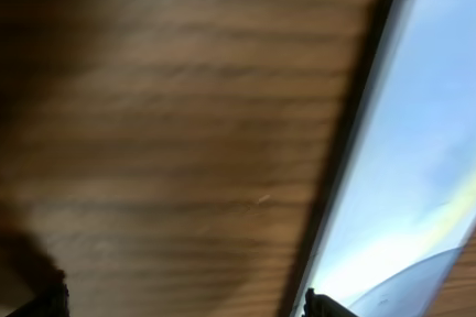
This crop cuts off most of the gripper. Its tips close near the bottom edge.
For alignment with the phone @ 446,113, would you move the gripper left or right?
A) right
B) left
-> A
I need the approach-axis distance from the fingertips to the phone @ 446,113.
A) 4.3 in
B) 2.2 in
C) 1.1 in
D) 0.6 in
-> C
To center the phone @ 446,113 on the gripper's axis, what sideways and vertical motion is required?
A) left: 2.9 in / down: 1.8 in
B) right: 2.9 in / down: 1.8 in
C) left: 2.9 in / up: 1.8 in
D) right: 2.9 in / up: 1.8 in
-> D
